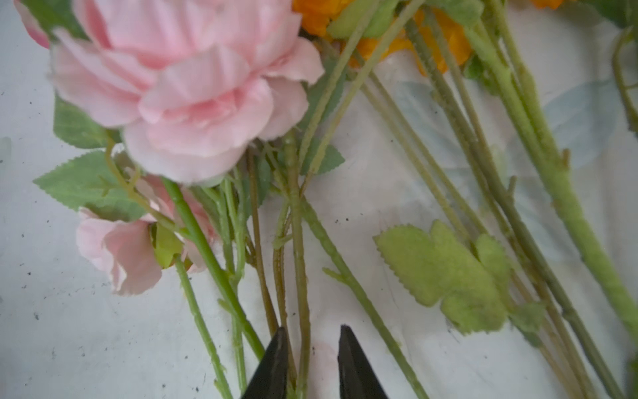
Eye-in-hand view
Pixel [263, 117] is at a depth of 6.2 cm.
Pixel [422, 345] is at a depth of 11.5 cm.
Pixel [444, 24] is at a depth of 10.3 cm.
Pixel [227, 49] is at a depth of 5.2 cm.
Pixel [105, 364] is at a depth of 15.1 cm.
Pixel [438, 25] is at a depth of 10.1 cm.
